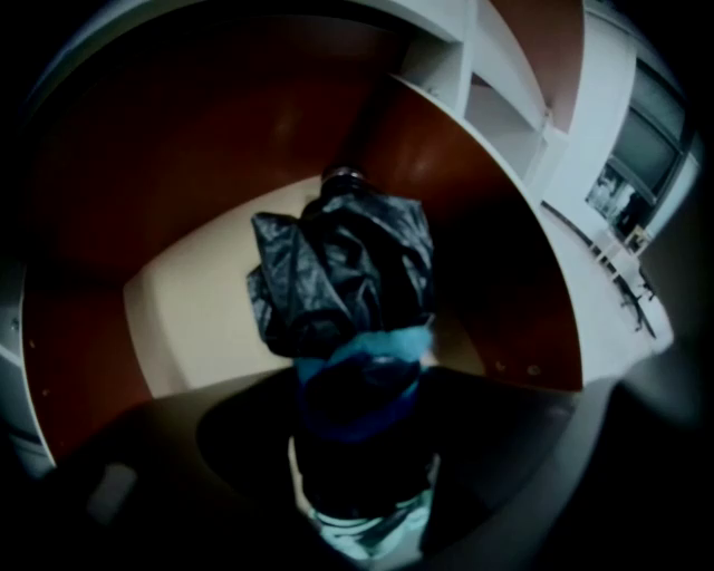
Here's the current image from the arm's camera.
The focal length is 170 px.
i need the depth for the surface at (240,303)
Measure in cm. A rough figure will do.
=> 10
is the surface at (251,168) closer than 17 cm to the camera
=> yes
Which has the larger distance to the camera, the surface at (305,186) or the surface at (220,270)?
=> surface at (305,186)
